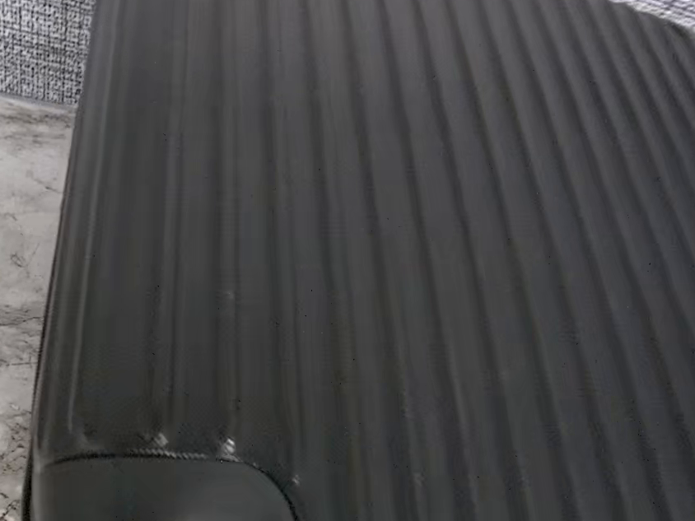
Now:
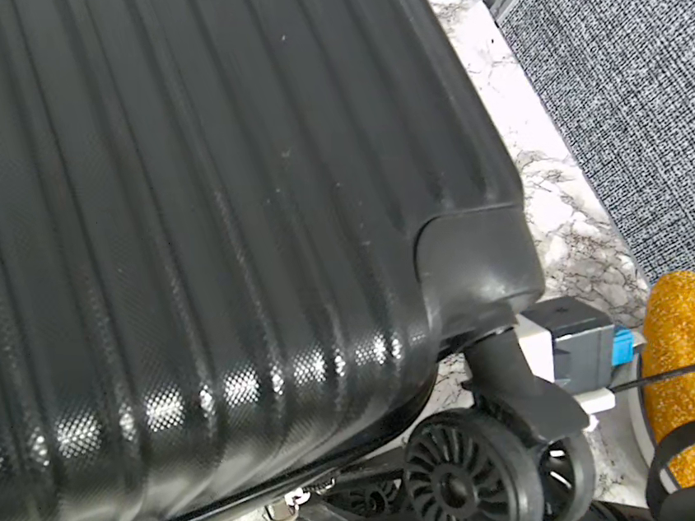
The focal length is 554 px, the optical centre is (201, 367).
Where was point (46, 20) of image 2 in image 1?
[675, 312]
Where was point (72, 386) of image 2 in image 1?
out of view
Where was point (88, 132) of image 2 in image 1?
out of view
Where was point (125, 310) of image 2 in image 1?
out of view
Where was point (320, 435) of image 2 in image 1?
out of view
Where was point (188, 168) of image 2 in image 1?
out of view
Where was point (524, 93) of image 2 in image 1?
out of view
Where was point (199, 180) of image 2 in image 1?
out of view
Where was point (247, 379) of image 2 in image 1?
out of view
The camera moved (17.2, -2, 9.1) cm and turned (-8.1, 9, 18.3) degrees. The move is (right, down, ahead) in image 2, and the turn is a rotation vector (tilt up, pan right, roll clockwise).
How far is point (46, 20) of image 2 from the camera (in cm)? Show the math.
In image 1: (675, 312)
Lens distortion: small, but non-square pixels can throw off triangulation
Depth: about 14.4 cm
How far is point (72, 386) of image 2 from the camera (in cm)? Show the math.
In image 1: out of view, so can't triangulate
Depth: about 11.6 cm
